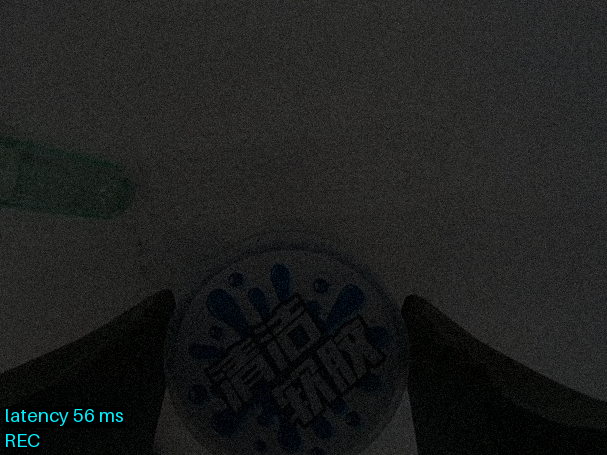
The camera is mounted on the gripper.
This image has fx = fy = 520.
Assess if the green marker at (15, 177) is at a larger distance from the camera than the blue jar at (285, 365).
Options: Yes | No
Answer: Yes
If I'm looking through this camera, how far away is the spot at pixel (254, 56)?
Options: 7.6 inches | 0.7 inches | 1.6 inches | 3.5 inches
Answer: 7.6 inches
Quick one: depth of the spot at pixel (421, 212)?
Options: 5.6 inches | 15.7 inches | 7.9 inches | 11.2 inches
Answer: 7.9 inches
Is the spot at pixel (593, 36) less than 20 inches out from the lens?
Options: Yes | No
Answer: Yes
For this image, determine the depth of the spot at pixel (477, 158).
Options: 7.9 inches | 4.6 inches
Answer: 7.9 inches
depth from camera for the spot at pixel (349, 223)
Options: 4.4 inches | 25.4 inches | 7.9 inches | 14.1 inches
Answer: 7.9 inches
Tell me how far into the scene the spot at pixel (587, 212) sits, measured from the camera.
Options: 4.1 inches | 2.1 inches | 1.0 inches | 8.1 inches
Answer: 8.1 inches
